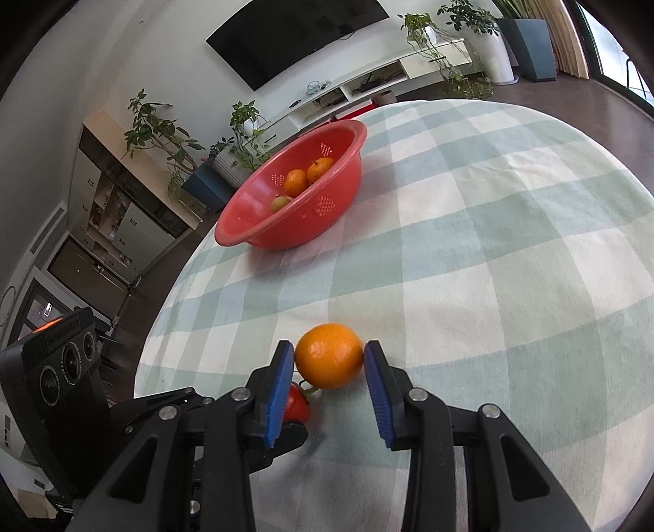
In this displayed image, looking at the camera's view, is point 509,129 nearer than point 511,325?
No

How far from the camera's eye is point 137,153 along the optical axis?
2.091 metres

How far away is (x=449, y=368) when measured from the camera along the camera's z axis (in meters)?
0.108

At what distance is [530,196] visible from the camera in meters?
0.124

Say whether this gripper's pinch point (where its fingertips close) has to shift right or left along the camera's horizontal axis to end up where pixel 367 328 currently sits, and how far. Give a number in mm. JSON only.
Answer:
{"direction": "right", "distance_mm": 23}

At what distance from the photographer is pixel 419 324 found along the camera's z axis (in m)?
0.131

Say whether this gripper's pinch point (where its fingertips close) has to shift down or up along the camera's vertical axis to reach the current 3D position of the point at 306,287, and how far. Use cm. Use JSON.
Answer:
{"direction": "up", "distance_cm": 3.4}

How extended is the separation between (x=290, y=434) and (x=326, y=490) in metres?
0.041

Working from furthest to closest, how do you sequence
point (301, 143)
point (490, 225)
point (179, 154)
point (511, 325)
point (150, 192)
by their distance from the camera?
point (150, 192)
point (179, 154)
point (301, 143)
point (490, 225)
point (511, 325)

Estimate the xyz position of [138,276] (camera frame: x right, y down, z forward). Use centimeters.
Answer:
(-382.3, -16.1, 401.1)

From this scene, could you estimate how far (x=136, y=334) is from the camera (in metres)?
2.388

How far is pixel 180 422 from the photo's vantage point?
2.49 inches

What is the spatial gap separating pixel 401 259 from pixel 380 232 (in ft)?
0.121

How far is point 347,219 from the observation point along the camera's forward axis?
22.7 centimetres

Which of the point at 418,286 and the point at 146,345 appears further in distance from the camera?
the point at 146,345

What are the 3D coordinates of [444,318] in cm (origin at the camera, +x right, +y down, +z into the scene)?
(6.3, 1.8, 12.4)

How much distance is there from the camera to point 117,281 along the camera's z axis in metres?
3.975

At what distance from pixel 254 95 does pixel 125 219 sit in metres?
2.792

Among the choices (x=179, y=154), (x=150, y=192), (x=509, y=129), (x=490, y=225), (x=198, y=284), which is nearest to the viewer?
(x=490, y=225)

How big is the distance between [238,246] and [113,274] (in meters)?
5.759

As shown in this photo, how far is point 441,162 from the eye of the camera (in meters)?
0.198

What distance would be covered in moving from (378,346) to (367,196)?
16.4cm

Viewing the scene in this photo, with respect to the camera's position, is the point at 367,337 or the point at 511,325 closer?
the point at 511,325

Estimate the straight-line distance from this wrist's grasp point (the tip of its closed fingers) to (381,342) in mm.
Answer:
31

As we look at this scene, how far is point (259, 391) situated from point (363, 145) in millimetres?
329

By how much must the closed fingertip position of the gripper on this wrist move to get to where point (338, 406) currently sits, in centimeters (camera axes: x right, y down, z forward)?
(0.5, 3.3, 0.1)

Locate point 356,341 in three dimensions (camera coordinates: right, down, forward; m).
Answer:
(0.015, 0.029, 0.126)
